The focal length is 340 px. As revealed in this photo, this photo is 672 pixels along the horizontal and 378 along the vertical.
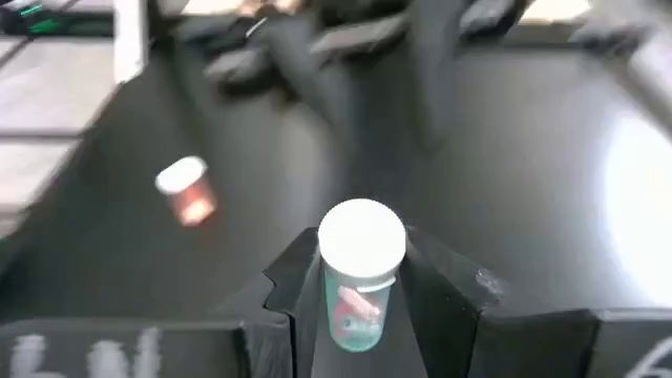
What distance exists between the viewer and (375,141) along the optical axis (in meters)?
0.416

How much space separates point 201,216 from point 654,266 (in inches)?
16.84

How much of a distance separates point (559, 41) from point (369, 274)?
64.2cm

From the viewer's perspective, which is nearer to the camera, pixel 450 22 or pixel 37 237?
pixel 450 22

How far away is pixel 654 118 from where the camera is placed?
445 mm

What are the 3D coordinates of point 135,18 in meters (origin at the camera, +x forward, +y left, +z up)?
(0.489, 0.287, 0.241)

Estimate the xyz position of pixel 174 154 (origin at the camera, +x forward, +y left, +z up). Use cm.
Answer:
(39.8, 18.6, 3.5)

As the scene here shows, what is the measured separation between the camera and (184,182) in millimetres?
294

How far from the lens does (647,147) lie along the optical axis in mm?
411

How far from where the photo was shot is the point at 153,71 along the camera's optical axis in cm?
50.8

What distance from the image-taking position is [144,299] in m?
0.287

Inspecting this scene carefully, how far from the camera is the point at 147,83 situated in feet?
1.605

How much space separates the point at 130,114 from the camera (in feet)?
1.455

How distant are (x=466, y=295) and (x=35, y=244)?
1.319 feet

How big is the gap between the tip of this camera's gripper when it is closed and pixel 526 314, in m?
0.057

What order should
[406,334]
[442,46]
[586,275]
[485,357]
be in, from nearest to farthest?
[485,357]
[442,46]
[406,334]
[586,275]

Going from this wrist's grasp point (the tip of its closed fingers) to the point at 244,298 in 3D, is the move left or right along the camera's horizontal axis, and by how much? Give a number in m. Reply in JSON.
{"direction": "left", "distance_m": 0.028}

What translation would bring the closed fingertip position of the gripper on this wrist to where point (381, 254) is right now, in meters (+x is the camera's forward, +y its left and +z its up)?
(-0.020, -0.002, 0.000)

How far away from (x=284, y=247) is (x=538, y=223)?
253mm

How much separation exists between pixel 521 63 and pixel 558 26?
0.128m

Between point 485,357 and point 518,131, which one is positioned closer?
point 485,357

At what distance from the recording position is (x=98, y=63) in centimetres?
52.2

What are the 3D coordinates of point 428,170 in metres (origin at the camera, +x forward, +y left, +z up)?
(0.385, -0.107, 0.016)

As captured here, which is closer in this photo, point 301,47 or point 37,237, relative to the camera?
point 301,47

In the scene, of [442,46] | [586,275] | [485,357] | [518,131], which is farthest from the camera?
[518,131]

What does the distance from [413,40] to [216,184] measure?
10.73 inches

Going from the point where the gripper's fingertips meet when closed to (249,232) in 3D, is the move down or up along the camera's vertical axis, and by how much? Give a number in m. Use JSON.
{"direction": "down", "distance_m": 0.027}
